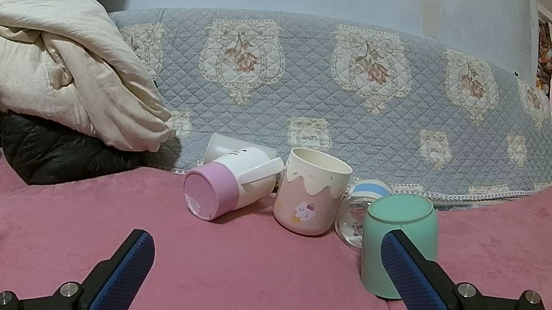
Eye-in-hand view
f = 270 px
What would you say the width of the cream-and-pink cup at pixel (313, 182) is, in meters? Roughly is fine. 0.08 m
Distance of the quilted grey backrest at pixel (417, 114) relative to the mint green cup at pixel (412, 214), in meters? Roughly is fine. 0.39 m
Depth estimate for the cream-and-pink cup at pixel (313, 182), please. (Unit: meters) Roughly is fine. 0.31 m
